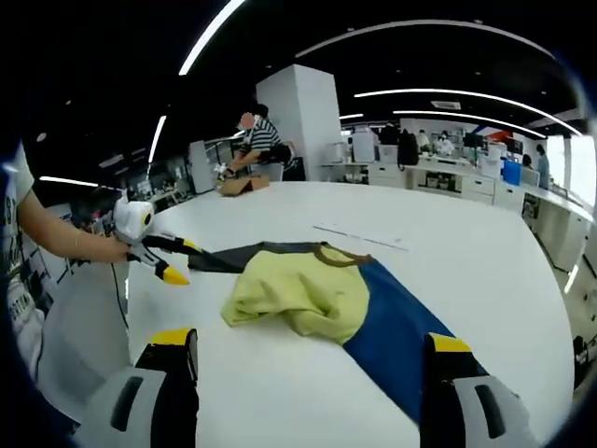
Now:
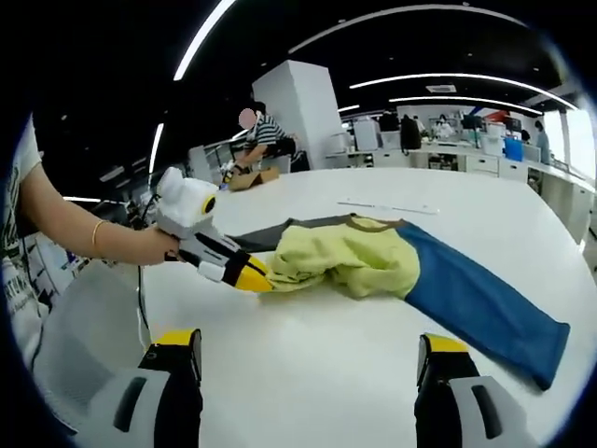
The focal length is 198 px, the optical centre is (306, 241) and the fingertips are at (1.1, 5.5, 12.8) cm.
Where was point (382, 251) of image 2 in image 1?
[330, 295]
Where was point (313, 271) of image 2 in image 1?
[264, 306]
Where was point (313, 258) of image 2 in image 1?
[267, 293]
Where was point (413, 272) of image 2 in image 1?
[356, 321]
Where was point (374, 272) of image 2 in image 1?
[316, 317]
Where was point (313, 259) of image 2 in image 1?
[267, 295]
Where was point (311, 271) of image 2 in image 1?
[262, 306]
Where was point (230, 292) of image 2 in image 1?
[198, 312]
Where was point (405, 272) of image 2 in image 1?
[346, 321]
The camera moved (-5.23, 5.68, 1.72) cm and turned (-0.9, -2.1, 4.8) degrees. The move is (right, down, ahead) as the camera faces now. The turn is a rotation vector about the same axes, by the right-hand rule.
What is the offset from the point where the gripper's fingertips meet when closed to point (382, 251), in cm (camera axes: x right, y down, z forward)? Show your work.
Same point in image 1: (330, 295)
Lens distortion: too large to triangulate
Estimated depth ≈ 25.2 cm
Right of the camera ≈ 10.3 cm
Down from the camera ≈ 1.3 cm
Offset = (right, down, depth) - fingertips = (10.3, 1.3, 25.2) - (1.1, 5.5, 12.8) = (9.2, -4.2, 12.4) cm
Between the fingers? no
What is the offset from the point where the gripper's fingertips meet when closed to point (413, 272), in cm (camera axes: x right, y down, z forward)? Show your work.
Same point in image 1: (356, 321)
Lens distortion: too large to triangulate
Estimated depth ≈ 22.5 cm
Right of the camera ≈ 13.7 cm
Down from the camera ≈ 3.9 cm
Offset = (right, down, depth) - fingertips = (13.7, 3.9, 22.5) - (1.1, 5.5, 12.8) = (12.6, -1.6, 9.7) cm
Between the fingers? no
